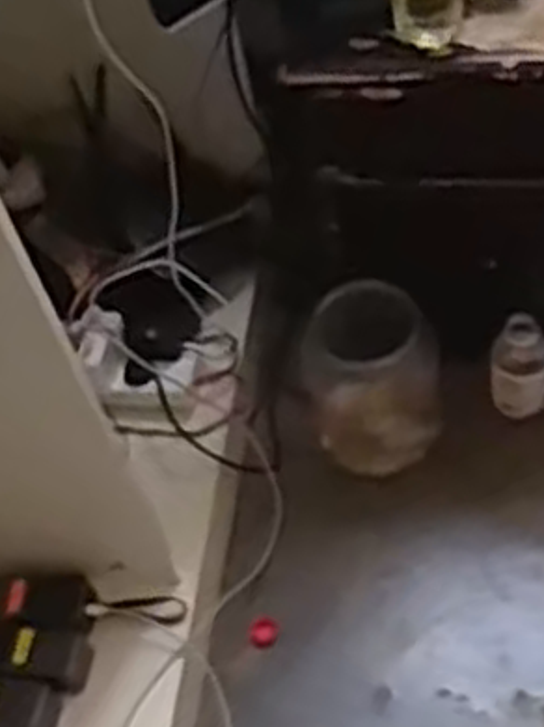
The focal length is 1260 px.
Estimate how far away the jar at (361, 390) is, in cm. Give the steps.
Edge pixels: (368, 278), (370, 478)
Real size ~ 23.9 cm
Size in pixels = sqrt((370 - 368)**2 + (478 - 278)**2) = 200 px
Depth = focal length * real size / size in pixels = 1260 * 23.9 / 200 = 150.6 cm
